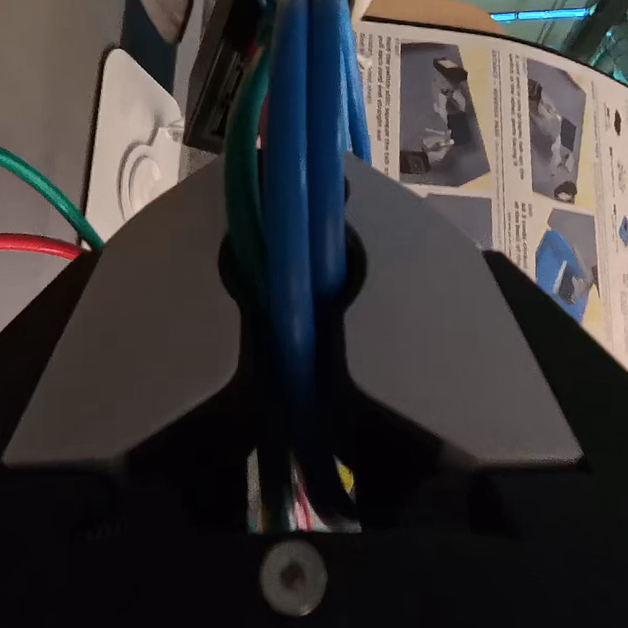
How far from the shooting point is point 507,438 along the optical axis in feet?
0.235

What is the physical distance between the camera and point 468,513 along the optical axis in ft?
0.216

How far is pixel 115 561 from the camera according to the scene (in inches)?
2.27

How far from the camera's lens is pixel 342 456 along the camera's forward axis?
0.272 feet

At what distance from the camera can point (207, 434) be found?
7.4 cm

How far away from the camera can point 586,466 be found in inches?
2.73

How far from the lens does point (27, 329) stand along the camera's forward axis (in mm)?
82

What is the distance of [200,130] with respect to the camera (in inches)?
6.93

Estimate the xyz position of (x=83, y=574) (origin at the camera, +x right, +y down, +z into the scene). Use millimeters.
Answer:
(-21, 22, 57)

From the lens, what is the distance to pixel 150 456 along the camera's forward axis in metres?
0.070
